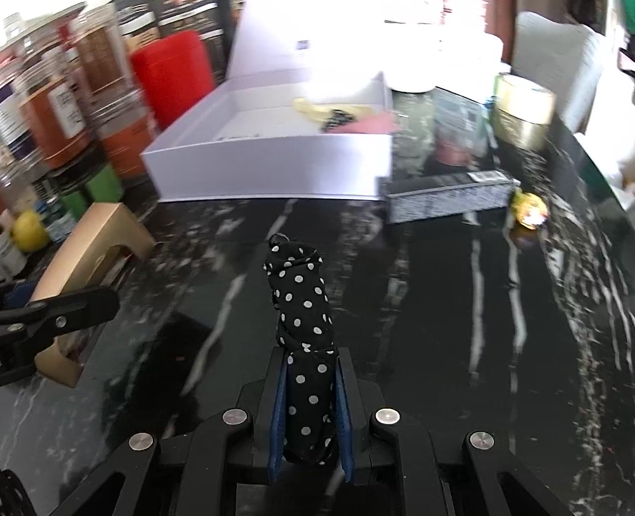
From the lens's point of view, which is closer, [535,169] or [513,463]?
[513,463]

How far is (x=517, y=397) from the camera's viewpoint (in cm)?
13.0

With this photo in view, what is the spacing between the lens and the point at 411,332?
0.17 meters

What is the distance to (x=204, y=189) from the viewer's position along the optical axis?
270 mm

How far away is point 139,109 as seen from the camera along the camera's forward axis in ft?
0.92

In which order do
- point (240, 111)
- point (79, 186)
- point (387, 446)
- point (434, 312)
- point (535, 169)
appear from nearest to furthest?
point (387, 446) → point (434, 312) → point (79, 186) → point (535, 169) → point (240, 111)

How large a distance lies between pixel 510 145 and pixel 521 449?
0.33 m

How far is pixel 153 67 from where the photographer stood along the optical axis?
28.4 centimetres

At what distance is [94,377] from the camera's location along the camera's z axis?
0.529 ft

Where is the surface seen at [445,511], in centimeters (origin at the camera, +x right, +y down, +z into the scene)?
(2.5, 4.7, 4.0)

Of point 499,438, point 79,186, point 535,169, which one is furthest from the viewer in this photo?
point 535,169

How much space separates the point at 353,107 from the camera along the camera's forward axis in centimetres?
33.2

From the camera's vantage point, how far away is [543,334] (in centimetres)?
15.1

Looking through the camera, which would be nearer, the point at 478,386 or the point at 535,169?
the point at 478,386

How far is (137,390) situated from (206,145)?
19.2cm

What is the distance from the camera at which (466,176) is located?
220mm

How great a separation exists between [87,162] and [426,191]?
0.32 metres

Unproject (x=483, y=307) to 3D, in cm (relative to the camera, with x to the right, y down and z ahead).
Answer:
(10.3, 2.9, 17.1)

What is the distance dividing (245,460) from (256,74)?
1.478 ft

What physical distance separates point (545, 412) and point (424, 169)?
0.23 metres

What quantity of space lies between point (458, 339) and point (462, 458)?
111mm

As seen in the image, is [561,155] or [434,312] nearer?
[434,312]

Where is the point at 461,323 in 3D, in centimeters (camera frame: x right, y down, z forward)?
(8.5, 3.8, 16.6)
